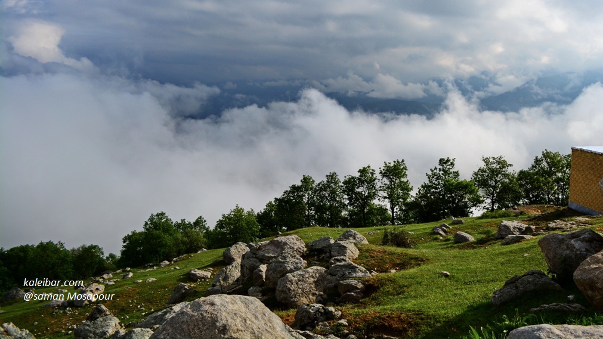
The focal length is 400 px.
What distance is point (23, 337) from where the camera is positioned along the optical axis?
26953 millimetres

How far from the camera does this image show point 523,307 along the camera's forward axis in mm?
15516

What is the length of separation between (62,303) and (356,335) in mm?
34351

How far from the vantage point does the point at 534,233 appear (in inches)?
1442

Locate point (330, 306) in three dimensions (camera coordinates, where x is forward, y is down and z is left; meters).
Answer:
(21.33, 7.24, -1.51)

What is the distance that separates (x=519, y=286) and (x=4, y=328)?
102ft

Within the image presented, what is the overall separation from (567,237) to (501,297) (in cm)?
483

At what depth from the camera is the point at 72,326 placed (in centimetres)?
3253

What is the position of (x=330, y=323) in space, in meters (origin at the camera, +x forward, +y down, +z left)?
(17.95, 6.86, -1.27)

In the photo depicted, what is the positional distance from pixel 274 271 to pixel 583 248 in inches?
691

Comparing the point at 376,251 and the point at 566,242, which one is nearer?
the point at 566,242

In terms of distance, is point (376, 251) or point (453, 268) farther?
point (376, 251)

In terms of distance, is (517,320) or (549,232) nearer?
(517,320)

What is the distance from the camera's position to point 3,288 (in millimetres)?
60969

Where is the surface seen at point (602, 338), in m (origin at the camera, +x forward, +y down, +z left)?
(8.89, 3.73, -6.63)

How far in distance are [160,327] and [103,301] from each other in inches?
1247

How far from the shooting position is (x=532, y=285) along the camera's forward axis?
55.5 ft

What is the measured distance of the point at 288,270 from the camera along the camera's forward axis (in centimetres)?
2716

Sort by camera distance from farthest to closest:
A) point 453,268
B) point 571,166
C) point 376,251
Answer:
1. point 571,166
2. point 376,251
3. point 453,268

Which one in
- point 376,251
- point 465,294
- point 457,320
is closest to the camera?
point 457,320

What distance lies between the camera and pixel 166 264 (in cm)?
6150

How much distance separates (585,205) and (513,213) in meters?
9.65

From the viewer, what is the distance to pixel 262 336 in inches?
478
